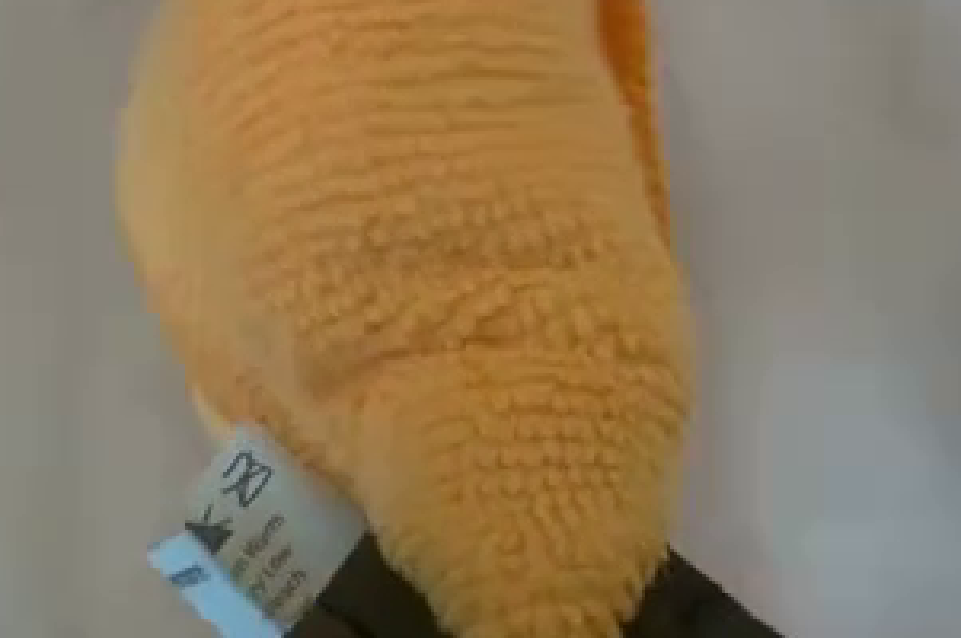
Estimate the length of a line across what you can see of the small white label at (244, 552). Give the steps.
Actual span: about 1.8 cm
Endpoints: (198, 609), (308, 476)
Span in the image = sqrt((308 - 198)^2 + (609 - 476)^2) = 173 px
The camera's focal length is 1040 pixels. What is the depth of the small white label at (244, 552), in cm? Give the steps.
Distance from the camera = focal length * actual span / span in the image = 1040 * 1.8 / 173 = 10.8 cm
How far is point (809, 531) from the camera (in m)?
0.18
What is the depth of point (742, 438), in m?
0.18
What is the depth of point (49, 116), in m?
0.23
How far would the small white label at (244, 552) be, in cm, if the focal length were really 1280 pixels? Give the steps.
Distance from the camera = focal length * actual span / span in the image = 1280 * 1.8 / 173 = 13.3 cm
